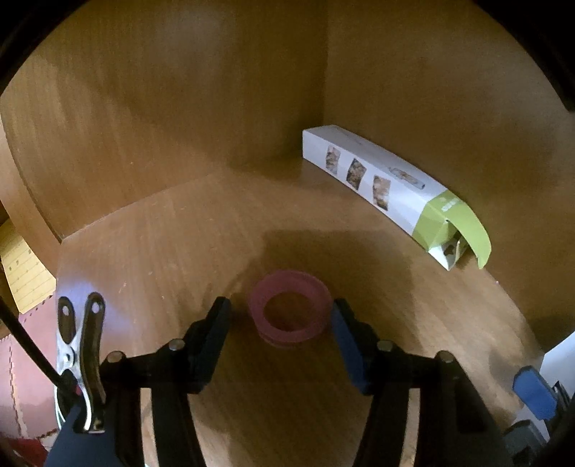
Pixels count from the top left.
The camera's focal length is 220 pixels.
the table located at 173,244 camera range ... 164 mm
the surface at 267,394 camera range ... 98 mm
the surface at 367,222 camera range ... 184 mm
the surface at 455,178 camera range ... 153 mm
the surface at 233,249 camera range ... 161 mm
